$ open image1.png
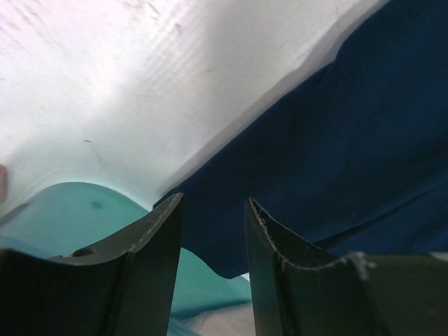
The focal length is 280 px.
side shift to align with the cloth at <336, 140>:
66 mm to the right
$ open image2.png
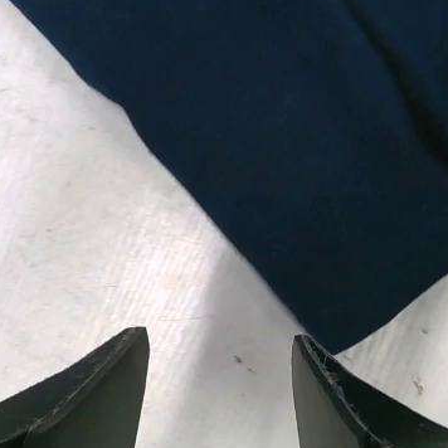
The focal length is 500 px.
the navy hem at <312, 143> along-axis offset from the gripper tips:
94 mm
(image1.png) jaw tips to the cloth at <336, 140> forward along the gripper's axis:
25 mm
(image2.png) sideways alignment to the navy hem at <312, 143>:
36 mm to the right
